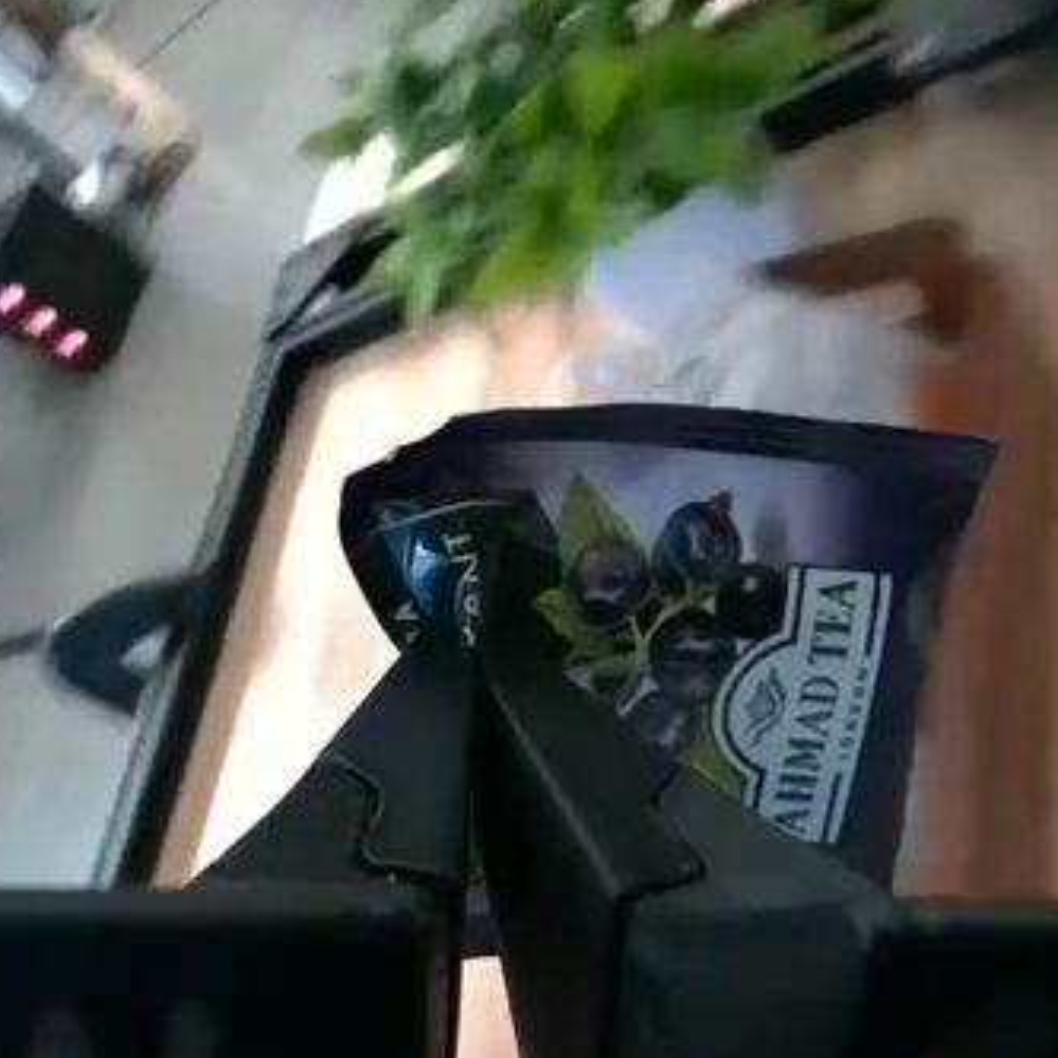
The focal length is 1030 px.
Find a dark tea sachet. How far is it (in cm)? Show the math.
Location: (706, 548)
Opposite edges: (340, 519), (927, 660)
Apparent size = √((927 - 340)² + (660 - 519)²) = 604 px
Actual size ≈ 6.9 cm
Depth = focal length · actual size / apparent size = 1030 · 6.9 / 604 = 11.8 cm
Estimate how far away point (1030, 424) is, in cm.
24.6
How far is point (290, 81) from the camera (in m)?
3.593
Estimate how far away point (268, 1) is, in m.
4.049
